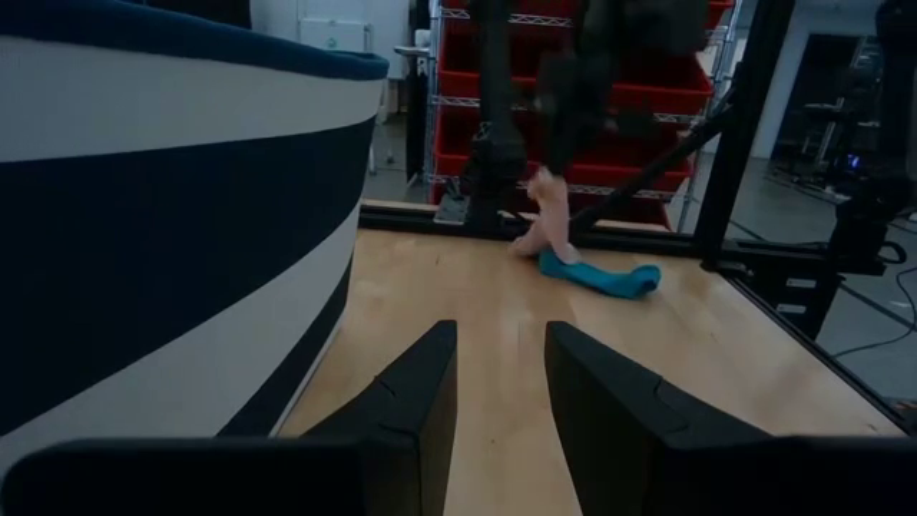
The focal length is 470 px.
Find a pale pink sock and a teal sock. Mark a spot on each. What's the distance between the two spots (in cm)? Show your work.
Pale pink sock: pixel (548, 222), depth ≈ 60.1 cm
Teal sock: pixel (603, 274), depth ≈ 60.7 cm
Difference in the image plane ≈ 10.0 cm
Depth difference = 60.7 − 60.1 = 0.6 cm
Straight-line distance = √(difference in the image plane² + depth difference²) = √(10.0² + 0.6²) = 10.0 cm
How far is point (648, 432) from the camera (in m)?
0.06
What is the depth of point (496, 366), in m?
0.43
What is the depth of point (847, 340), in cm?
237.0
